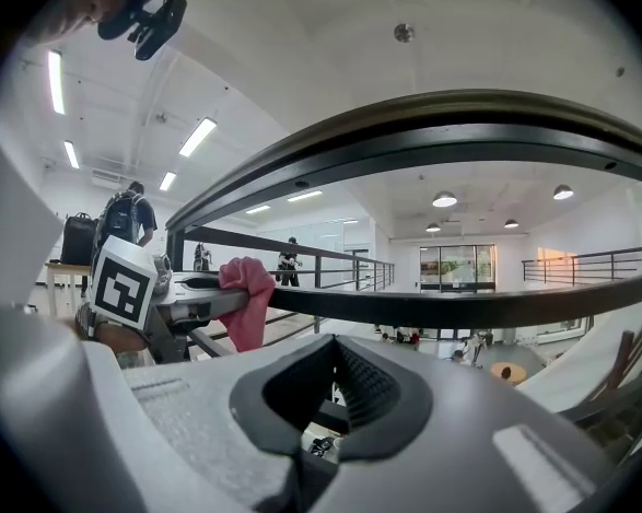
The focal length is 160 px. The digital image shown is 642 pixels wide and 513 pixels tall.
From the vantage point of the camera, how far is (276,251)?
45.90 inches

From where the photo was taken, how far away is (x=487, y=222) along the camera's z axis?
4.038m

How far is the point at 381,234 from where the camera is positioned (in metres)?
4.982

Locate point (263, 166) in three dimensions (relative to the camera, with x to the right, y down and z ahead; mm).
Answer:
(-92, -139, 235)

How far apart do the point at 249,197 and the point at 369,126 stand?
9.10 inches

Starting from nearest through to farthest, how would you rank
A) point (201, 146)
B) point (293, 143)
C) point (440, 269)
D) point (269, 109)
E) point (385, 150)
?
1. point (385, 150)
2. point (293, 143)
3. point (269, 109)
4. point (201, 146)
5. point (440, 269)

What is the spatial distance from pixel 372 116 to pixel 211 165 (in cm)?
468.8

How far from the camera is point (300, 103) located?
3.692 ft

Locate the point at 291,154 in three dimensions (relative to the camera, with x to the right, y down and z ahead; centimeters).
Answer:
(-4.2, -13.7, 20.3)

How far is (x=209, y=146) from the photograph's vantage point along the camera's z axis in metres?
2.762

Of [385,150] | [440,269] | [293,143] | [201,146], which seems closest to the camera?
[385,150]

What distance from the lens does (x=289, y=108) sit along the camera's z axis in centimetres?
114.6

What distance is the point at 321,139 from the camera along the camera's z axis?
0.172 m

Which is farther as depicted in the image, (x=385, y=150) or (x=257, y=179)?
(x=257, y=179)

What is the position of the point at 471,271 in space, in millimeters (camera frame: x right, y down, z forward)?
(6048, 633, 5137)

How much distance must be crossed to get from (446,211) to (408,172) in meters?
2.422

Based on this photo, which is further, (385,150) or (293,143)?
(293,143)

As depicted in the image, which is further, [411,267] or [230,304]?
[411,267]

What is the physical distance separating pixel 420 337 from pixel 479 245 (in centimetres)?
451.7

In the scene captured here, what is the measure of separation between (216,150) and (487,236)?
905.5 centimetres

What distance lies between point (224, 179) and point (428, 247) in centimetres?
728.9

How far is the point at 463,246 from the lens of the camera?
5.337 metres

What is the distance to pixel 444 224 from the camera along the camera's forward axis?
16.505 ft
